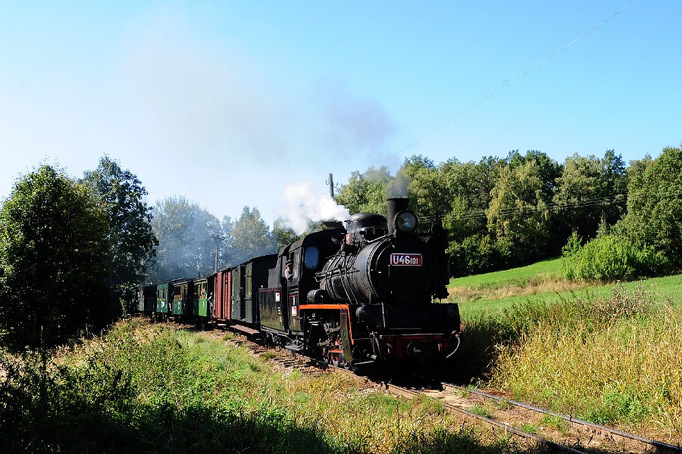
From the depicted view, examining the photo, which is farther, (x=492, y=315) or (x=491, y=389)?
(x=492, y=315)

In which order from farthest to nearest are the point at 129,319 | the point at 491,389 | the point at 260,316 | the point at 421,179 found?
1. the point at 421,179
2. the point at 260,316
3. the point at 129,319
4. the point at 491,389

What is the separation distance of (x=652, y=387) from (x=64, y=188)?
16710 mm

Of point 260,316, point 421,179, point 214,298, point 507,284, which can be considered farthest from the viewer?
point 421,179

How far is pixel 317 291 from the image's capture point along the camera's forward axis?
1150cm

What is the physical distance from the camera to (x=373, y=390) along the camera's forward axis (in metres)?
9.00

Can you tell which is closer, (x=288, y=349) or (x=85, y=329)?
(x=288, y=349)

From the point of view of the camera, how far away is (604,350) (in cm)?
795

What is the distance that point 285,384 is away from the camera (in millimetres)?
9023

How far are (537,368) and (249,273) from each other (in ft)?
34.8

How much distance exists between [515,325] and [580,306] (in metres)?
1.29

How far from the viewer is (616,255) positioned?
1321 inches

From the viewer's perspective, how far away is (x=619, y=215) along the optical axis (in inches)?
2138

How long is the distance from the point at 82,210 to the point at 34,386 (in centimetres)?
1234

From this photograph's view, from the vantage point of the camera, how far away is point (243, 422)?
584 cm

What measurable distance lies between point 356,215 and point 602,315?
5.38m

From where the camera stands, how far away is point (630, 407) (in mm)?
6609

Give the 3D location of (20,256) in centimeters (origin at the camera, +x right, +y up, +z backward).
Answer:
(-924, -84, -1507)

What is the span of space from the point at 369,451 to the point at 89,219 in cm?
1510

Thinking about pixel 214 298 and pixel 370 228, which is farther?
pixel 214 298

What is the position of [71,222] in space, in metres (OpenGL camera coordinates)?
(-8.47, 0.15, -16.41)

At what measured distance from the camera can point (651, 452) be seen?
536 cm

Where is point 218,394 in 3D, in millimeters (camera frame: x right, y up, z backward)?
(-1785, -2448, -7613)
